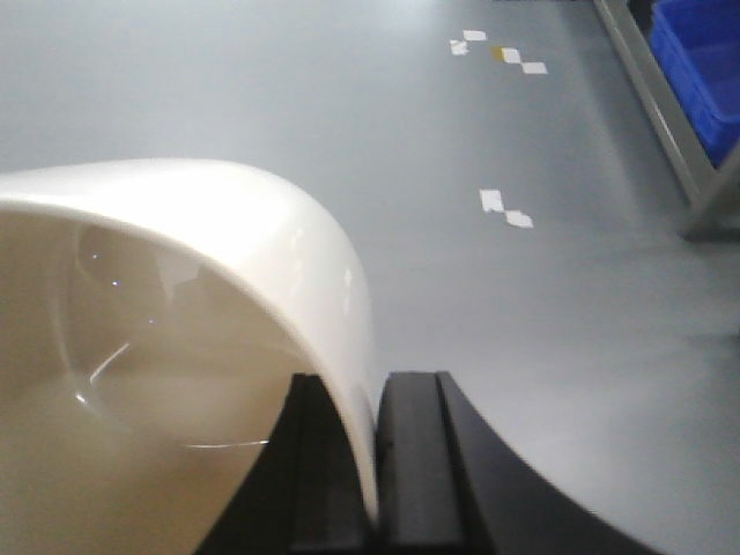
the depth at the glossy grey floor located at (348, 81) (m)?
Estimated at 1.664 metres.

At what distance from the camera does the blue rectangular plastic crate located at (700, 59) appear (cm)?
The camera is 102.7 centimetres from the blue rectangular plastic crate located at (700, 59).

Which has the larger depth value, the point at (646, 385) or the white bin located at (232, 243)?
It would be the point at (646, 385).

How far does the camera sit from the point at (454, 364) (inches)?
It's roughly 47.7 inches from the lens.

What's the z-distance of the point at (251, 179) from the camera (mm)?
The camera is 120 millimetres from the point at (251, 179).

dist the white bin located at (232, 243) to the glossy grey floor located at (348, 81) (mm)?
My estimate is 1657 millimetres.

